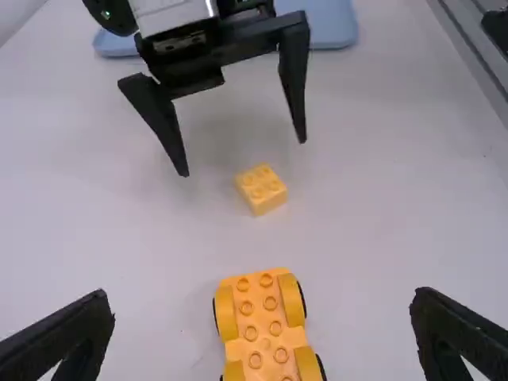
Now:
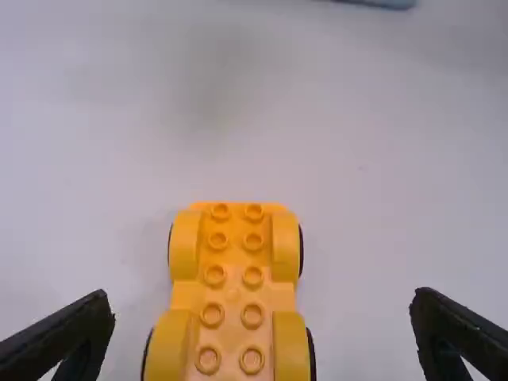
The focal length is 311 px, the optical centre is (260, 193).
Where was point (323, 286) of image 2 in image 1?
[327, 318]
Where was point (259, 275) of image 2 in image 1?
[279, 325]
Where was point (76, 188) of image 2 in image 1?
[128, 280]
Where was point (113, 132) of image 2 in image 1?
[141, 225]
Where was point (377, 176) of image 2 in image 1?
[351, 219]
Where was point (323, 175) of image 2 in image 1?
[310, 227]
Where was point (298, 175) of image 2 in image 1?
[291, 231]
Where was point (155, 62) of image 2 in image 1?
[155, 148]
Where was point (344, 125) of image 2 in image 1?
[318, 177]
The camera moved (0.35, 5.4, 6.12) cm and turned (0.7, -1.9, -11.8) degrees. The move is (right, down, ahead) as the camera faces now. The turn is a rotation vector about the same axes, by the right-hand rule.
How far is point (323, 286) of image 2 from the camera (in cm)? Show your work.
Match in image 1: (327, 318)
Lens distortion: small
Without the rotation = (327, 318) rotated by (-0.7, 1.9, 11.8) degrees = (310, 336)
Shift in y = 336 − 286 = 50 px
Pixels from centre = 336 − 193 = 143 px
Depth = (focal length × move down − pixels from centre × move ahead) / shift = (311 × 5.4 − 143 × 6.12) / 50 = (1679.4 − 875.16) / 50 = 804.24 / 50 = 16.1 cm
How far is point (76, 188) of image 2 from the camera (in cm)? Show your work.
Match in image 1: (128, 280)
Lens distortion: small
Without the rotation = (128, 280) rotated by (-0.7, 1.9, 11.8) degrees = (124, 255)
Shift in y = 255 − 188 = 67 px
Pixels from centre = 255 − 193 = 62 px
Depth = (focal length × move down − pixels from centre × move ahead) / shift = (311 × 5.4 − 62 × 6.12) / 67 = (1679.4 − 379.44) / 67 = 1299.96 / 67 = 19.4 cm
